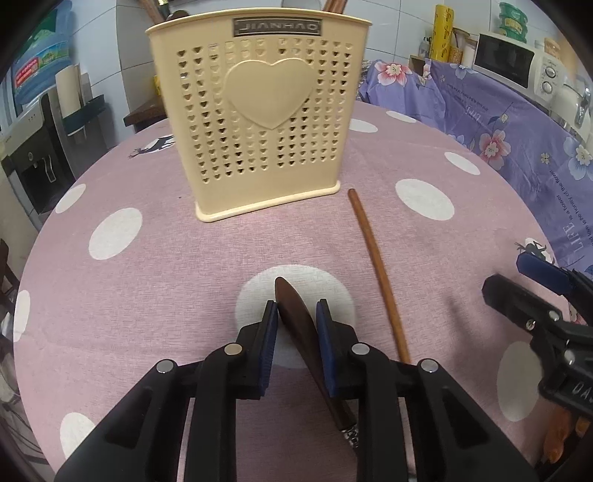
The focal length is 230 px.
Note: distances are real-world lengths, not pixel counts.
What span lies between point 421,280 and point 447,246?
53 mm

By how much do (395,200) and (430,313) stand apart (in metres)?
0.115

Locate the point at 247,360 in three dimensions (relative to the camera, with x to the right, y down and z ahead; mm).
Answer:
(-18, 41, 74)

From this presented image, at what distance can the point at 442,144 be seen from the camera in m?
0.327

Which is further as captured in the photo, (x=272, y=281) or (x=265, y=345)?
(x=272, y=281)

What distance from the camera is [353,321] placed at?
0.127 m

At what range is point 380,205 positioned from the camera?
0.641 ft

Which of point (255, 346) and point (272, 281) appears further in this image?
point (272, 281)

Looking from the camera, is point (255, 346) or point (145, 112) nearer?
point (255, 346)

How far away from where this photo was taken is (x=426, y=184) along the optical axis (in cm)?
22.7

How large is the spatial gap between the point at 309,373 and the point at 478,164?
1.435 feet

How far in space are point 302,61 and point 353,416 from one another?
196mm

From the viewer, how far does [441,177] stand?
0.243 m

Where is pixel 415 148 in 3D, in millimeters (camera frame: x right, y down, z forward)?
(182, -156, 293)

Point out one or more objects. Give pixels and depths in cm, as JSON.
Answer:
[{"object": "utensil holder", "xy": [259, 121], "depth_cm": 12.9}]

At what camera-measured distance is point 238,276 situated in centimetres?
14.5

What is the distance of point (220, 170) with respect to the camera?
0.150 metres

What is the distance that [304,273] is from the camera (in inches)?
5.81
